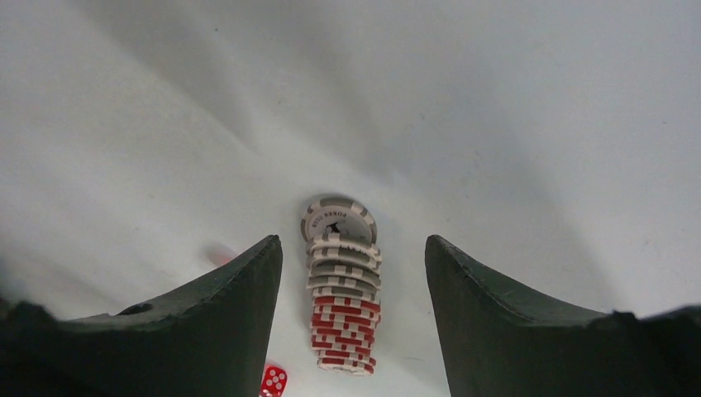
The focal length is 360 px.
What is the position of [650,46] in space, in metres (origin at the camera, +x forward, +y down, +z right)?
(0.122, -0.053, 0.103)

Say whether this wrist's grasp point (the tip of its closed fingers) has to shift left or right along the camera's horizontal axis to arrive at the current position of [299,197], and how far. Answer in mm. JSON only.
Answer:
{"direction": "left", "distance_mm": 27}

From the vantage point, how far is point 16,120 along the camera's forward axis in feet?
0.594

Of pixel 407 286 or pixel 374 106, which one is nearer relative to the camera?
pixel 374 106

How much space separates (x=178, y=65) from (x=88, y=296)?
21.2 cm

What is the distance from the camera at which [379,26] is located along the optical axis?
0.431 ft

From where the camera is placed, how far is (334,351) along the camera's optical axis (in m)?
0.217

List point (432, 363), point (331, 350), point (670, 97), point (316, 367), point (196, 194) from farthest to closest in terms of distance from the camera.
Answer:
1. point (316, 367)
2. point (432, 363)
3. point (331, 350)
4. point (196, 194)
5. point (670, 97)

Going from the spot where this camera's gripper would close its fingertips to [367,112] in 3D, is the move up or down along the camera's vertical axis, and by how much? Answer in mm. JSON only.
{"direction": "up", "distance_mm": 54}

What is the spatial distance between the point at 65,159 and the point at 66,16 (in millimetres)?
79

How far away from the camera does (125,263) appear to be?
0.234 meters

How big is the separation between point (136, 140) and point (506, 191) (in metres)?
0.180

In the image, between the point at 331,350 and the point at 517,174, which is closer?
the point at 517,174

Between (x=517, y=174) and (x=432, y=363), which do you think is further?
(x=432, y=363)

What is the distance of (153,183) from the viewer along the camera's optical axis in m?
0.191

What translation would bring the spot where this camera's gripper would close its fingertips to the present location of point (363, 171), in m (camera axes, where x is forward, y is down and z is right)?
(0.018, -0.031, 0.005)

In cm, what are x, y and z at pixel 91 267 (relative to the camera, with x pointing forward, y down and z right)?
(24.2, 4.7, -18.1)

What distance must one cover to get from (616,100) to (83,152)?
248 millimetres

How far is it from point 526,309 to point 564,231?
118 mm

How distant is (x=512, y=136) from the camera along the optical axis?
0.482 ft

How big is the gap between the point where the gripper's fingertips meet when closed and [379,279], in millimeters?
53

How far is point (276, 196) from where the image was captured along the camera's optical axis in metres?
0.183

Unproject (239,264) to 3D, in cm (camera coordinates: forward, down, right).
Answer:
(10.8, 2.0, -3.5)

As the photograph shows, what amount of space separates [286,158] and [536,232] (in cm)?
12.6

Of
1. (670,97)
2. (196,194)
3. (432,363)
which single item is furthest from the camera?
(432,363)

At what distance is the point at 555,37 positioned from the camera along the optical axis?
125 millimetres

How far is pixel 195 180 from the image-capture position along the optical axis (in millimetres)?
185
